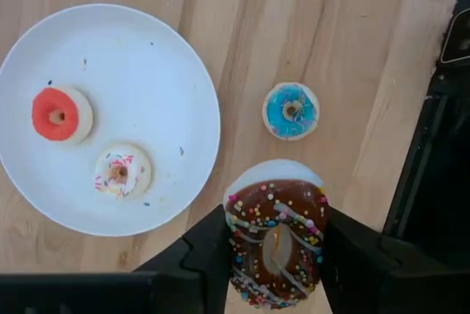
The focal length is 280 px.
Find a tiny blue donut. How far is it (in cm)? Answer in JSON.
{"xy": [291, 105], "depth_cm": 23.9}
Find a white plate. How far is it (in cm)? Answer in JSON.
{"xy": [142, 78], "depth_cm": 24.7}
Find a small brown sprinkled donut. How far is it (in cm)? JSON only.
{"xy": [276, 205], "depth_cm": 8.4}
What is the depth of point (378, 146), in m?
0.257
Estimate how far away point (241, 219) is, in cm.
8.7
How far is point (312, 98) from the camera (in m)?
0.241
